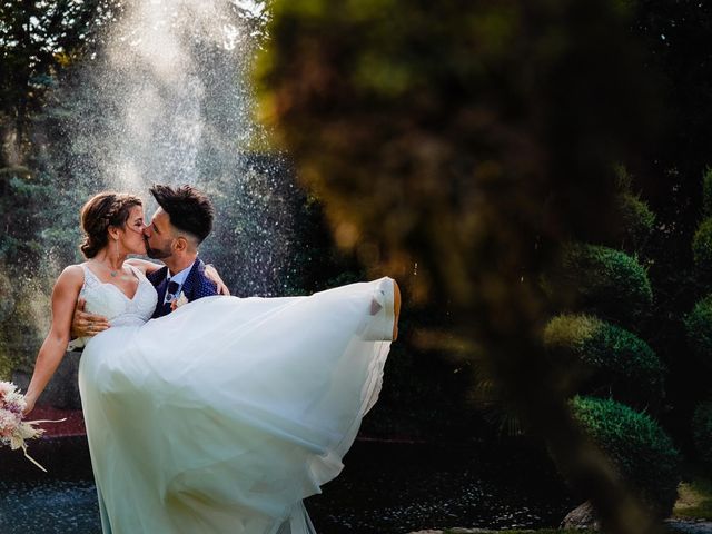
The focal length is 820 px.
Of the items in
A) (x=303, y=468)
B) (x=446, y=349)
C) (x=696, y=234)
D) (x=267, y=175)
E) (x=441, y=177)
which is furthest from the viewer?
(x=267, y=175)

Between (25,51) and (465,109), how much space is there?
12105mm

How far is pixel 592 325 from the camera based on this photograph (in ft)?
20.3

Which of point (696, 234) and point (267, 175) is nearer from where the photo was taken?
point (696, 234)

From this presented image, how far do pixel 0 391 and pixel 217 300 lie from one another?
34.6 inches

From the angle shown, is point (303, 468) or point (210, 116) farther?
point (210, 116)

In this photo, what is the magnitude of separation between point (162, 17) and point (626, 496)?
40.6 feet

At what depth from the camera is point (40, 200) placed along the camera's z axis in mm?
10883

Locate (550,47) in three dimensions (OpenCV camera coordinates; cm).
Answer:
(15, -18, 66)

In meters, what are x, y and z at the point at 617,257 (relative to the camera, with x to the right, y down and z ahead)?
(1.98, -0.07, 6.21)

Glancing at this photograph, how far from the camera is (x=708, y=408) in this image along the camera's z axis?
6262 millimetres

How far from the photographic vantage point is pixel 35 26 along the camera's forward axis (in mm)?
11625

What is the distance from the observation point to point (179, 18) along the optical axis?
39.3 ft

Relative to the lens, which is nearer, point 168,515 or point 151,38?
point 168,515

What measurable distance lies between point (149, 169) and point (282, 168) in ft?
6.02

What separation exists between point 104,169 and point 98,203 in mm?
7983

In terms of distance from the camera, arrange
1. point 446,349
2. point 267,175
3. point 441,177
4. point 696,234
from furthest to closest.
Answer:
1. point 267,175
2. point 446,349
3. point 696,234
4. point 441,177

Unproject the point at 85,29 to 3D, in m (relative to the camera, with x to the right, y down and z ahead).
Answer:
(-3.84, -3.37, 11.66)

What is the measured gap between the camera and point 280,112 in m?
1.04

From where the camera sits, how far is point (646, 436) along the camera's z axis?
5.61 meters

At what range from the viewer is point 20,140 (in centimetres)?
1143

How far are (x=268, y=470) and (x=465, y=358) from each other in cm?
576

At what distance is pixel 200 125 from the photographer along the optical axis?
11.3 m
